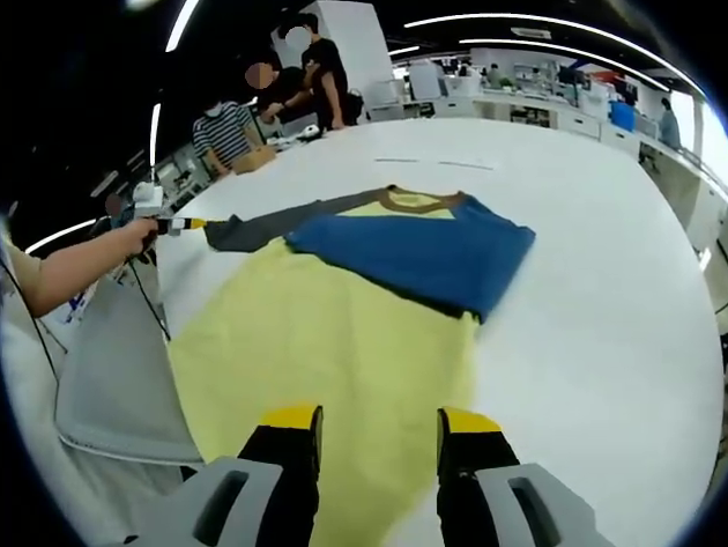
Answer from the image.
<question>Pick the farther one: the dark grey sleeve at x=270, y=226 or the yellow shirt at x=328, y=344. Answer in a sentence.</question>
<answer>Measured from the camera, the farther of the dark grey sleeve at x=270, y=226 and the yellow shirt at x=328, y=344 is the dark grey sleeve.</answer>
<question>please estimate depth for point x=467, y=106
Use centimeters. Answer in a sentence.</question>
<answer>From where the picture was taken, point x=467, y=106 is about 172.6 centimetres away.</answer>
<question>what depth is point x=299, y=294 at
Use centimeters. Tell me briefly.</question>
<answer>The depth of point x=299, y=294 is 26.2 centimetres.</answer>
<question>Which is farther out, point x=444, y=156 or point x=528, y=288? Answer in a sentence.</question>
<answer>Between point x=444, y=156 and point x=528, y=288, the one lying at greater depth is point x=444, y=156.</answer>
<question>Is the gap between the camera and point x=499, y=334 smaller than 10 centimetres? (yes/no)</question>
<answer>no</answer>
